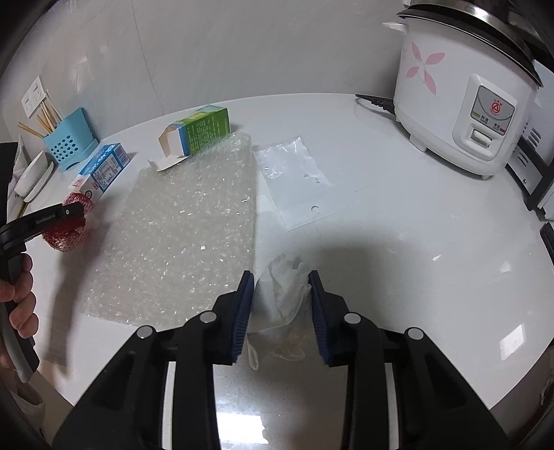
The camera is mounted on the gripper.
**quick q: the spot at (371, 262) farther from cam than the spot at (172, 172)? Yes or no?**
No

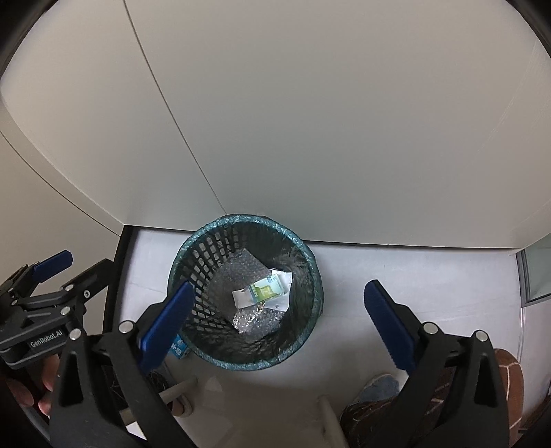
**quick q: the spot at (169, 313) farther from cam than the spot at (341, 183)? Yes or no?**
No

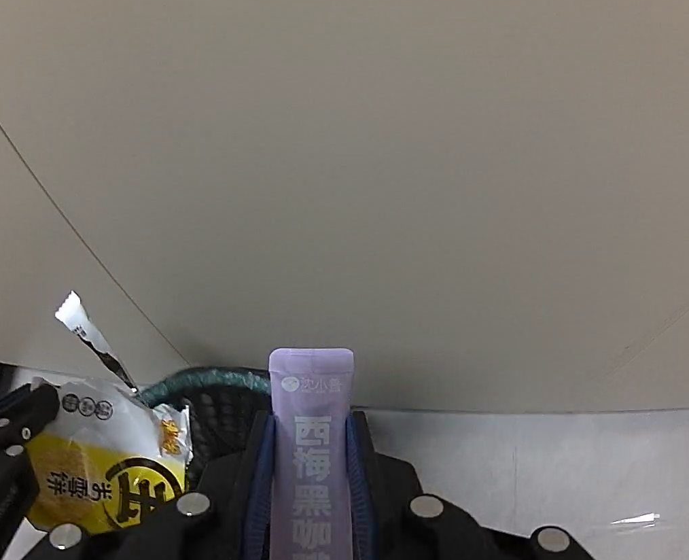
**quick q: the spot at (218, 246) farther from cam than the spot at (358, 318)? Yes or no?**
No

